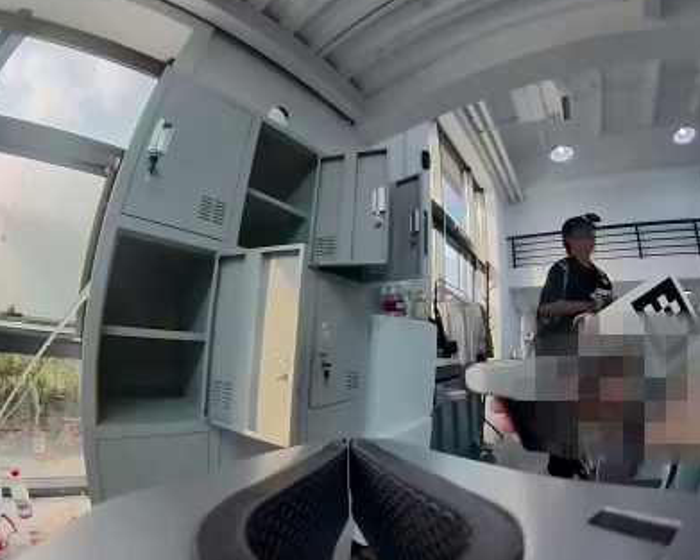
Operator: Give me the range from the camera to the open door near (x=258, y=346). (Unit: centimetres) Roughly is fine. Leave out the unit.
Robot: 55
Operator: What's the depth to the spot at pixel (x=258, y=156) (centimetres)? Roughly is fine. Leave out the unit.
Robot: 92
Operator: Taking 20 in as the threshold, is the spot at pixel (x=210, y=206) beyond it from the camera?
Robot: yes
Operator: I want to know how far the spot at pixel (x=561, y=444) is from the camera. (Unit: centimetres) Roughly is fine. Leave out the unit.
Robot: 17
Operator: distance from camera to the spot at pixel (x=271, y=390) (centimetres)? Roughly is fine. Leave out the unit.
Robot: 52
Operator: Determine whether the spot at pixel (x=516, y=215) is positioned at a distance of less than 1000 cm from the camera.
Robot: yes
